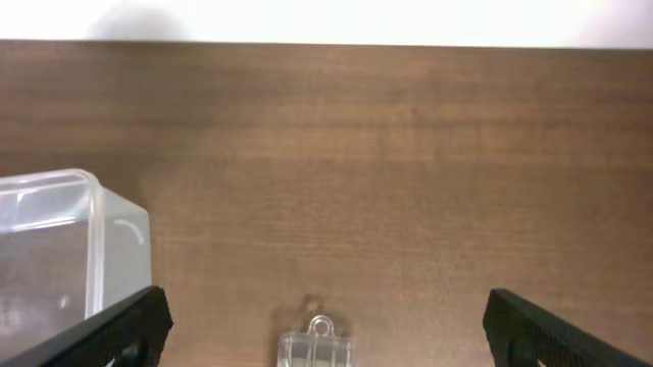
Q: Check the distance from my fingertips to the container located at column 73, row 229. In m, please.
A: about 0.361 m
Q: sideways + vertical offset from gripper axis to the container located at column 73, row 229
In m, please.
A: 0.263 m left; 0.117 m down
